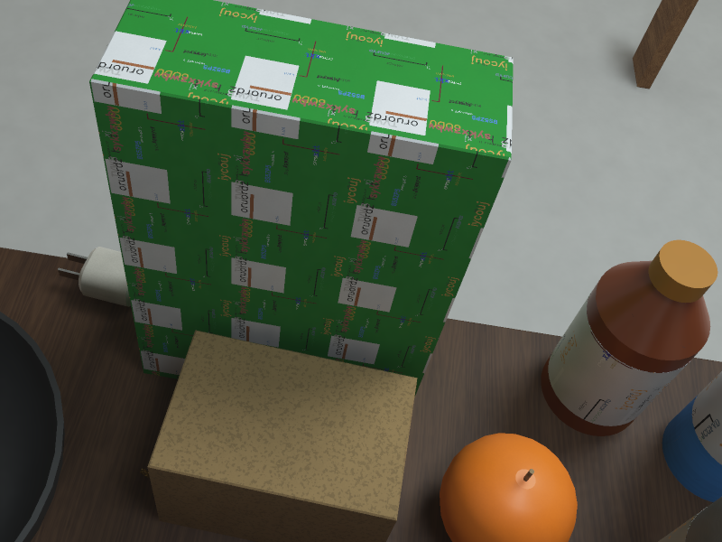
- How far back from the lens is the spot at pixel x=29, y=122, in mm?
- I'd estimate 1537 mm.
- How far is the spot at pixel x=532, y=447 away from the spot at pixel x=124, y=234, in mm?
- Around 230 mm.
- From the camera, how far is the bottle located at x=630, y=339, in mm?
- Around 414 mm.
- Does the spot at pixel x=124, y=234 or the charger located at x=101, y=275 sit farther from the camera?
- Farther: the charger located at x=101, y=275
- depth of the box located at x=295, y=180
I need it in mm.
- 322 mm or so.
